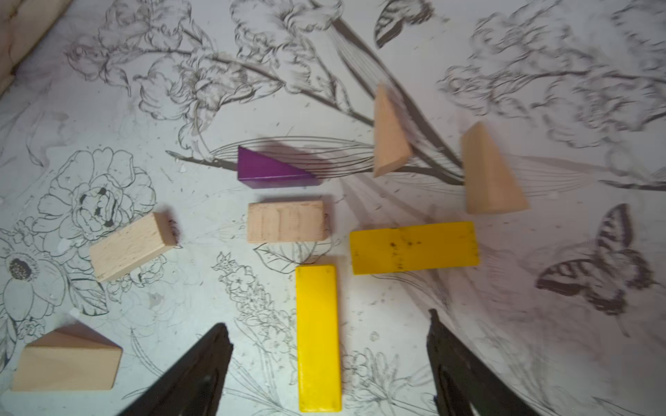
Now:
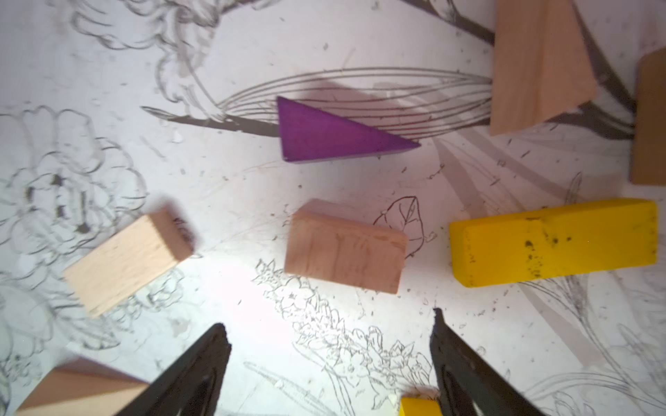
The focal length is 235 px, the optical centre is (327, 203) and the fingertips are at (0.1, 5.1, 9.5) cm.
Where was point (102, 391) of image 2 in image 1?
[85, 346]
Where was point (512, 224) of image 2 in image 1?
[381, 231]
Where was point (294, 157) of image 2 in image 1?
[244, 178]
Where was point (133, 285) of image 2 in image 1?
[131, 259]
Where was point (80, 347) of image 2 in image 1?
[79, 312]
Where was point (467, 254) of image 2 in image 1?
[352, 250]
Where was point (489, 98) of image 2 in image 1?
[373, 156]
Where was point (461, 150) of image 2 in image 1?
[356, 186]
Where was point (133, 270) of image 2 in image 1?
[134, 248]
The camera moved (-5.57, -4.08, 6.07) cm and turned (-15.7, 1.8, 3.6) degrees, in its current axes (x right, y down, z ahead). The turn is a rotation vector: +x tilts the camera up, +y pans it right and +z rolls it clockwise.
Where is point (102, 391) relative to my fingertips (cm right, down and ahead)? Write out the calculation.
In image 1: (85, 346)
Lens distortion: small
Corrected for the turn = (85, 346) rotated by (15.7, -1.8, -3.6) degrees = (107, 285)
Disparity in y = 285 - 391 = -106 px
Pixels from centre = 285 - 203 = 82 px
Depth = (focal length * move down - pixels from centre * move ahead) / disparity = (235 * (-4.08) - 82 * 6.07) / (-106) = (-958.8 - 497.74) / (-106) = -1456.54 / (-106) = 13.7 cm
Right of the camera ≈ -13.2 cm
Down from the camera ≈ 10.3 cm
From the fingertips = (right, down, depth) - fingertips = (-13.2, 10.3, 13.7) - (0.1, 5.1, 9.5) = (-13.3, 5.2, 4.2) cm
Between the fingers? no
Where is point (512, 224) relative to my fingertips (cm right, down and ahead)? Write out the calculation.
In image 1: (381, 231)
Lens distortion: small
Corrected for the turn = (381, 231) rotated by (15.7, -1.8, -3.6) degrees = (373, 163)
Disparity in x = 373 - 512 = -139 px
Pixels from centre = 373 - 327 = 46 px
Depth = (focal length * move right - pixels from centre * move ahead) / disparity = (235 * (-5.57) - 46 * 6.07) / (-139) = (-1308.95 - 279.22) / (-139) = -1588.17 / (-139) = 11.4 cm
Right of the camera = (x - centre x) * depth / focal length = (512 - 327) * 11.4 / 235 = 9.0 cm
Down from the camera = (y - centre y) * depth / focal length = (224 - 203) * 11.4 / 235 = 1.0 cm
From the fingertips = (right, down, depth) - fingertips = (9.0, 1.0, 11.4) - (0.1, 5.1, 9.5) = (8.9, -4.1, 1.9) cm
Between the fingers? no
